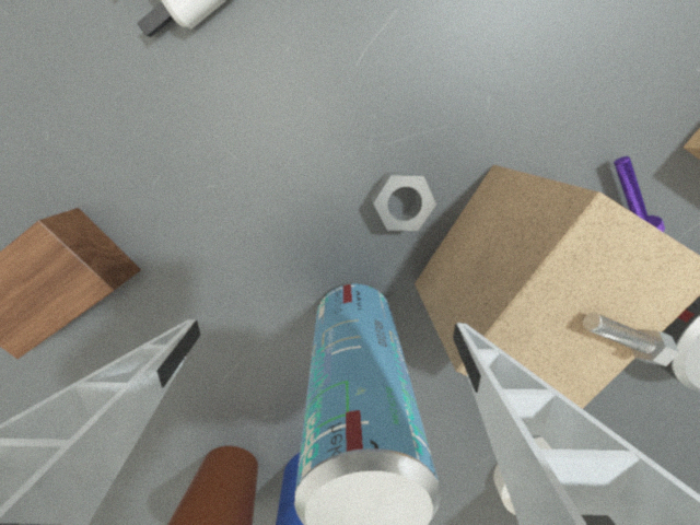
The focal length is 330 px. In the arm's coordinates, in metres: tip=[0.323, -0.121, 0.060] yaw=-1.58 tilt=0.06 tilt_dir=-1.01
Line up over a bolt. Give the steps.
Bolt: at (642, 343)
Spot straight below the gripper: (332, 227)
Offset right in the picture ≈ 0.127 m
Offset up in the picture ≈ -0.019 m
Picture right, in the arm's axes = (cos(yaw), sin(yaw)) = (cos(-1.58), sin(-1.58)) = (-0.009, -1.000)
Picture up, in the arm's axes = (-sin(yaw), cos(yaw)) = (1.000, -0.009)
Move = offset right * picture right + offset up * picture up = 0.127 * (-0.009, -1.000) + (-0.019) * (1.000, -0.009) = (-0.020, -0.127) m
Target = tip + move = (0.323, -0.121) + (-0.020, -0.127) = (0.303, -0.248) m
Length of the move = sqrt((-0.020)^2 + (-0.127)^2) = 0.129 m
Lined up before moving (within 0.02 m)? 0.129 >= 0.02, so no
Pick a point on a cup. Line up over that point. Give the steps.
Cup: at (220, 490)
Spot straight below the gripper: (332, 227)
Offset right in the picture ≈ -0.086 m
Offset up in the picture ≈ -0.192 m
Picture right, in the arm's axes = (cos(yaw), sin(yaw)) = (cos(-1.58), sin(-1.58)) = (-0.009, -1.000)
Picture up, in the arm's axes = (-sin(yaw), cos(yaw)) = (1.000, -0.009)
Move = offset right * picture right + offset up * picture up = -0.086 * (-0.009, -1.000) + (-0.192) * (1.000, -0.009) = (-0.191, 0.088) m
Target = tip + move = (0.323, -0.121) + (-0.191, 0.088) = (0.132, -0.033) m
Length of the move = sqrt((-0.191)^2 + 0.088^2) = 0.210 m
Lined up before moving (within 0.02 m)? 0.210 >= 0.02, so no
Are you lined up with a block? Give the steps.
Block: at (56, 278)
Spot straight below the gripper: (332, 227)
Offset right in the picture ≈ -0.158 m
Offset up in the picture ≈ -0.020 m
Picture right, in the arm's axes = (cos(yaw), sin(yaw)) = (cos(-1.58), sin(-1.58)) = (-0.009, -1.000)
Picture up, in the arm's axes = (-sin(yaw), cos(yaw)) = (1.000, -0.009)
Move = offset right * picture right + offset up * picture up = -0.158 * (-0.009, -1.000) + (-0.020) * (1.000, -0.009) = (-0.019, 0.158) m
Target = tip + move = (0.323, -0.121) + (-0.019, 0.158) = (0.304, 0.037) m
Length of the move = sqrt((-0.019)^2 + 0.158^2) = 0.159 m
Lined up (within 0.02 m)? 0.159 >= 0.02, so no
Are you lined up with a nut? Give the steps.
Nut: at (415, 212)
Spot straight below the gripper: (332, 227)
Offset right in the picture ≈ 0.051 m
Offset up in the picture ≈ 0.012 m
Picture right, in the arm's axes = (cos(yaw), sin(yaw)) = (cos(-1.58), sin(-1.58)) = (-0.009, -1.000)
Picture up, in the arm's axes = (-sin(yaw), cos(yaw)) = (1.000, -0.009)
Move = offset right * picture right + offset up * picture up = 0.051 * (-0.009, -1.000) + 0.012 * (1.000, -0.009) = (0.012, -0.051) m
Target = tip + move = (0.323, -0.121) + (0.012, -0.051) = (0.335, -0.172) m
Length of the move = sqrt(0.012^2 + (-0.051)^2) = 0.052 m
Lined up (within 0.02 m)? 0.052 >= 0.02, so no
